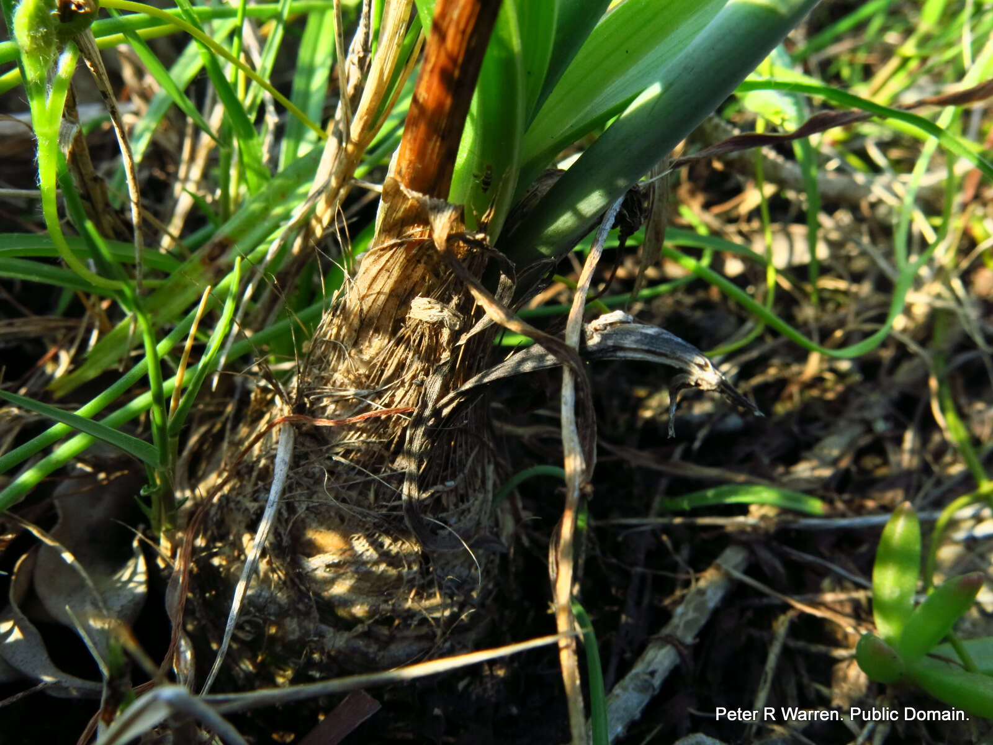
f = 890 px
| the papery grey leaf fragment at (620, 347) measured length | 0.04 m |
